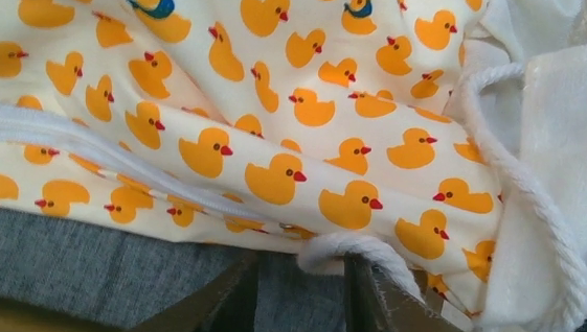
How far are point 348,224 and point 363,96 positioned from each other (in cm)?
5.1

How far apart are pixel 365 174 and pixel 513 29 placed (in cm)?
10.7

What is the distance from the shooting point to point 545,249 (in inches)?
4.55

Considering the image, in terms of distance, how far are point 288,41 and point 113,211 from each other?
0.085m

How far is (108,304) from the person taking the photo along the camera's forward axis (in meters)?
0.170

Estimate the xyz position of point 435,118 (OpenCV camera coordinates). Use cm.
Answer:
(4.9, -1.6, 15.2)

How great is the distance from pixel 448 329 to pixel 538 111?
79mm

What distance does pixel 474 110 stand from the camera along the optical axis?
150 millimetres

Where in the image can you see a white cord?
(352, 246)

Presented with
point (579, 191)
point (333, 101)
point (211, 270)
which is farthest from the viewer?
point (211, 270)

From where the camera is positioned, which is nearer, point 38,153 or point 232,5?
point 232,5

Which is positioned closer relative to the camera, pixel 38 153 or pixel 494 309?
pixel 494 309

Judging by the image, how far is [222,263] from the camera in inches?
7.10

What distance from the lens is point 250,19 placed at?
0.138m

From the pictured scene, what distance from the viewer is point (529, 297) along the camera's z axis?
118 millimetres

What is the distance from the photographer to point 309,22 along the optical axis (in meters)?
0.152

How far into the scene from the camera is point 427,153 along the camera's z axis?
141 millimetres

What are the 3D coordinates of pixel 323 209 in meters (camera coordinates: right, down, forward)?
(0.009, 0.013, 0.131)
